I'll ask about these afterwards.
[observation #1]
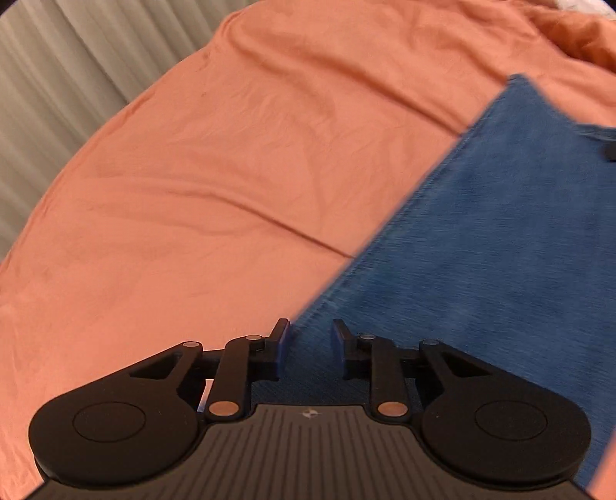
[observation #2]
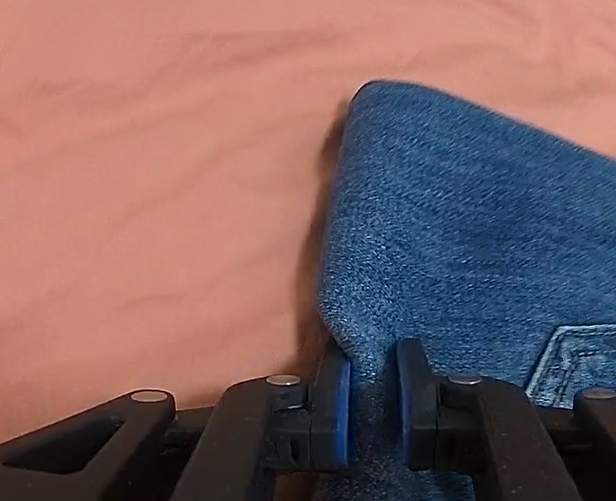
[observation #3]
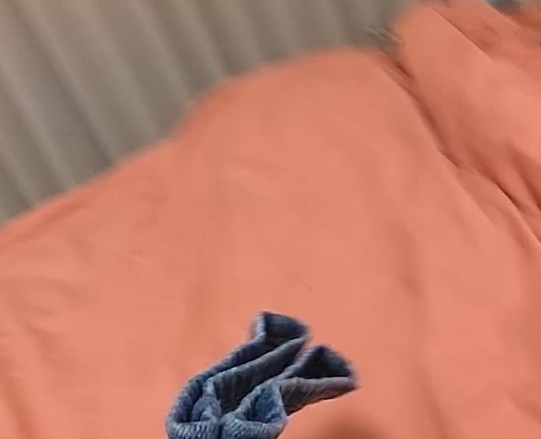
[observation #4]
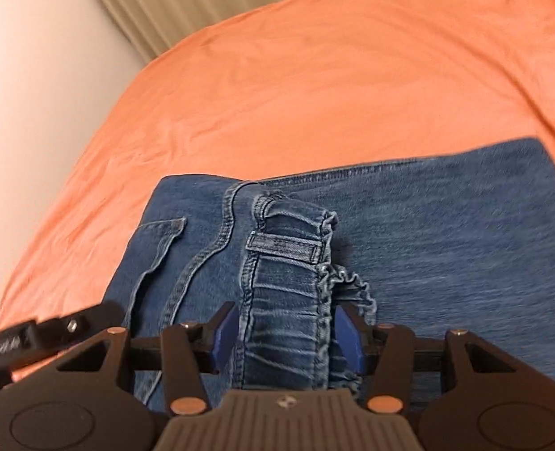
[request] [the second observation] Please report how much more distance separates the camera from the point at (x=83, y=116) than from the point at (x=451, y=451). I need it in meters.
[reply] The depth of the point at (x=83, y=116) exceeds that of the point at (x=451, y=451) by 0.056 m.
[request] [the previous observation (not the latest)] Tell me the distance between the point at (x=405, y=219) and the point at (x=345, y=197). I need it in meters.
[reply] distance from the point at (x=405, y=219) to the point at (x=345, y=197) is roughly 0.083 m
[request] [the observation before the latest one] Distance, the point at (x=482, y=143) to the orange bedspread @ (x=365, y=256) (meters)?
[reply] The real-world distance between the point at (x=482, y=143) and the orange bedspread @ (x=365, y=256) is approximately 0.171 m.
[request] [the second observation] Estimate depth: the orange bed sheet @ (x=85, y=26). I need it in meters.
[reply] The camera sees the orange bed sheet @ (x=85, y=26) at a depth of 0.172 m.
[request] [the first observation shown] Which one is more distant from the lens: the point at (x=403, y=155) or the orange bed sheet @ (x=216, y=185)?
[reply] Between the point at (x=403, y=155) and the orange bed sheet @ (x=216, y=185), the greater distance from the camera belongs to the orange bed sheet @ (x=216, y=185).
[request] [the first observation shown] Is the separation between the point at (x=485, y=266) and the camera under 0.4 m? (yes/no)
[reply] yes
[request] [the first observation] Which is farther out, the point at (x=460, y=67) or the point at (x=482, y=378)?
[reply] Of the point at (x=460, y=67) and the point at (x=482, y=378), the one with the larger depth is the point at (x=460, y=67).
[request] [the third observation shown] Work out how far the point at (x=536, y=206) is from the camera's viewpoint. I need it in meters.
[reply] Measured from the camera, the point at (x=536, y=206) is 0.435 m away.
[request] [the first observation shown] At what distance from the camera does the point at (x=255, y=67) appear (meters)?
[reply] From where the picture was taken, the point at (x=255, y=67) is about 0.393 m away.
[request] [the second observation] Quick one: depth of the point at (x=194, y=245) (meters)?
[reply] The estimated depth of the point at (x=194, y=245) from the camera is 0.153 m.
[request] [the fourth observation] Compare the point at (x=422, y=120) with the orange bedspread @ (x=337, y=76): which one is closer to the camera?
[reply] The point at (x=422, y=120) and the orange bedspread @ (x=337, y=76) differ in depth, and the closer of them is the point at (x=422, y=120).
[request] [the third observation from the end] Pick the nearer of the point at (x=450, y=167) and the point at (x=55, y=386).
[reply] Comparing the point at (x=450, y=167) and the point at (x=55, y=386), the smaller distance from the camera belongs to the point at (x=55, y=386).
